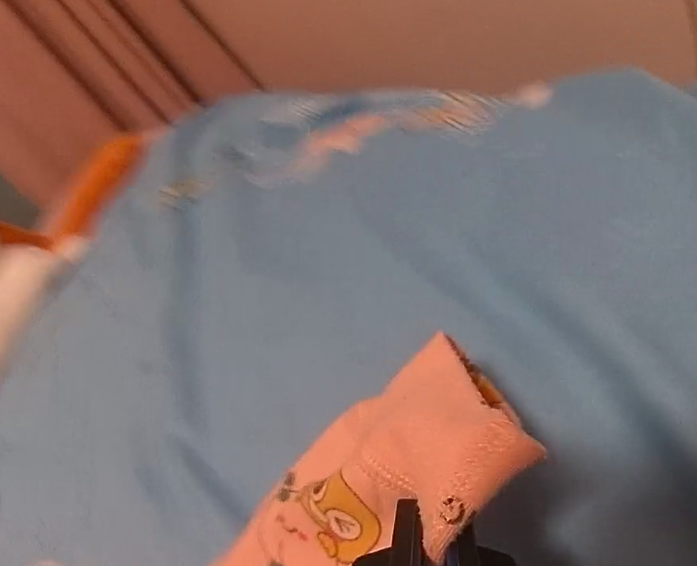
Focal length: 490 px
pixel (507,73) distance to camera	79 centimeters
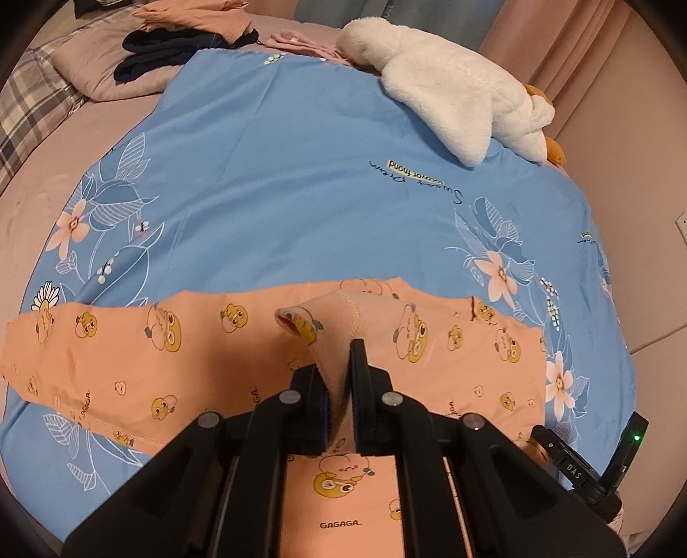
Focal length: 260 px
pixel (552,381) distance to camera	27 centimeters
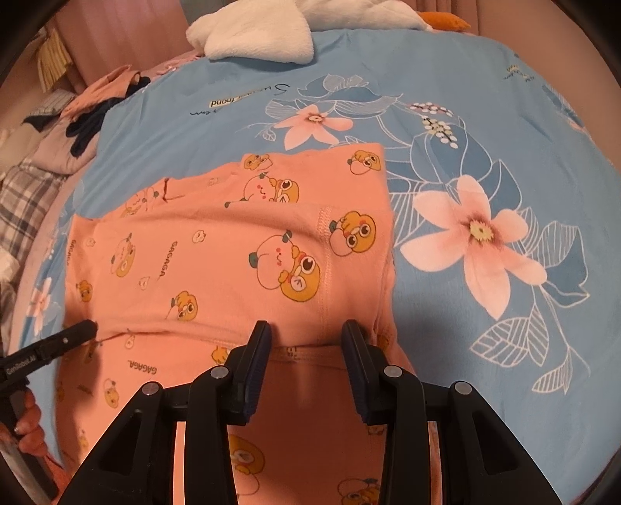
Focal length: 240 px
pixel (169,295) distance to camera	15 centimeters
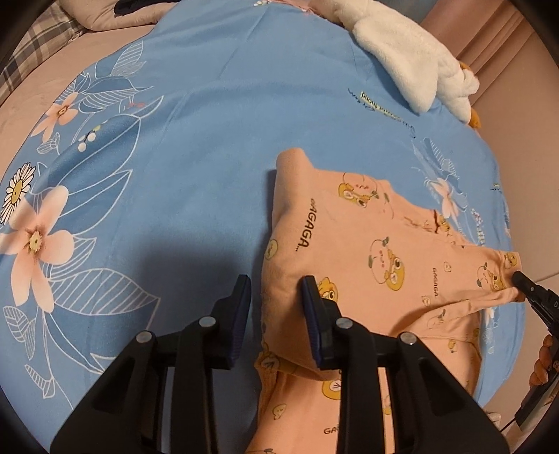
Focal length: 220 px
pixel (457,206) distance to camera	29 centimeters
